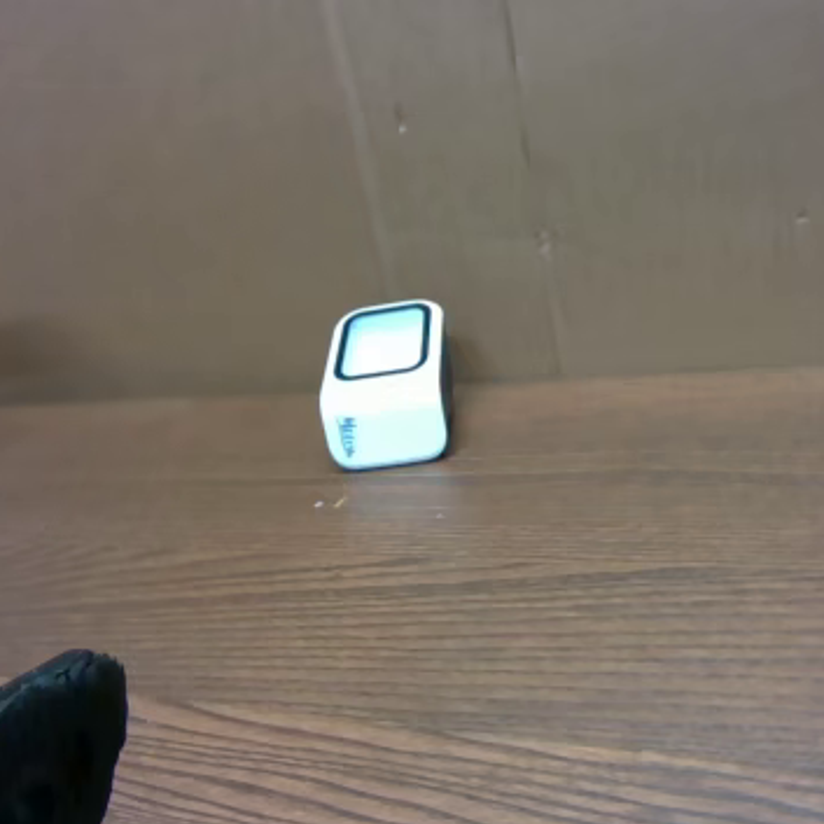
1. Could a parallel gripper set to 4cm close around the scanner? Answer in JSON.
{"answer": false}
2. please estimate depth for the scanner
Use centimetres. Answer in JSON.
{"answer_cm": 54.4}
